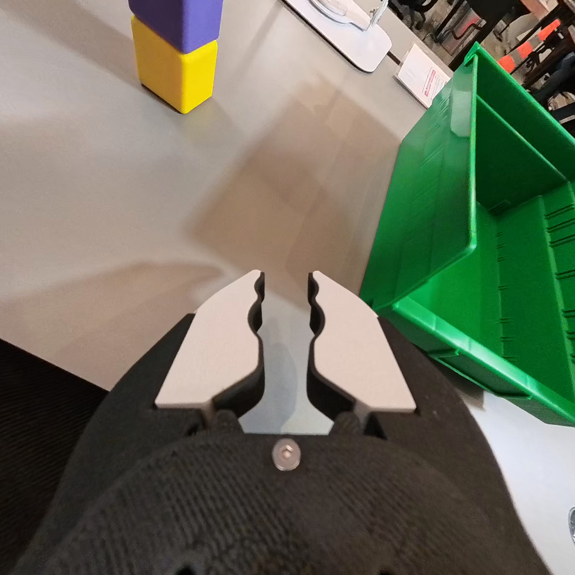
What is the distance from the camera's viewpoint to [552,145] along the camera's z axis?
0.906 feet

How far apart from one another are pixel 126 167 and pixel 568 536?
472 mm

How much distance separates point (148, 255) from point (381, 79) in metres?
0.429

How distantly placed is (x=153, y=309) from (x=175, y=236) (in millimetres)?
52

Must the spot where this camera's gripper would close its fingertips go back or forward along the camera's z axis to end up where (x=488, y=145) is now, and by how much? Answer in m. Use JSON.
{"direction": "forward", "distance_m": 0.149}

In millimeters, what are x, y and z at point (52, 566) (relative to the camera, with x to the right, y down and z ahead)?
(-36, 43, 37)

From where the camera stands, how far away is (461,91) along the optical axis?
209mm

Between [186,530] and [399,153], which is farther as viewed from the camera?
[399,153]

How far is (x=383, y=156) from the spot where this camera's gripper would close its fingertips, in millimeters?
246

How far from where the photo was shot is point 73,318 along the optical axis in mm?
127

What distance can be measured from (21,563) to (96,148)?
0.661 feet

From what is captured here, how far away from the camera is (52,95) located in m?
0.161

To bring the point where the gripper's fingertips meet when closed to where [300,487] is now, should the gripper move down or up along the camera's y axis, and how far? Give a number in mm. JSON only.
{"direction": "down", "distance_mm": 45}

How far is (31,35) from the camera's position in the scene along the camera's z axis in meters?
0.168

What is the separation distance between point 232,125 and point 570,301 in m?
0.362

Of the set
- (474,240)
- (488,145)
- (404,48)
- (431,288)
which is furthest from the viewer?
(404,48)

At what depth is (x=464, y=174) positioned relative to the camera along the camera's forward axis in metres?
0.146

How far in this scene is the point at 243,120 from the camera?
0.223m

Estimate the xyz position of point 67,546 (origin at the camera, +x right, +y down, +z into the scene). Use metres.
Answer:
(-0.036, 0.042, 0.039)

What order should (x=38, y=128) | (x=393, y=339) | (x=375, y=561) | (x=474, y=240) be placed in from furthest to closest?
1. (x=38, y=128)
2. (x=474, y=240)
3. (x=393, y=339)
4. (x=375, y=561)

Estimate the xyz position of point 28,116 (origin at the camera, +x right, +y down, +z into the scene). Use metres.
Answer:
(-0.162, -0.107, 0.150)

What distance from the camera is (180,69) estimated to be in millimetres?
168

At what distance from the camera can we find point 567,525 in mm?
218

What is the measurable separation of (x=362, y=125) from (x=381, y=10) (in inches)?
8.29

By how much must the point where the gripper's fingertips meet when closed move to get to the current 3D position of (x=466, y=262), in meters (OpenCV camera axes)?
(0.214, -0.023, 0.144)

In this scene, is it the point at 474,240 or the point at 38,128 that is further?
the point at 38,128
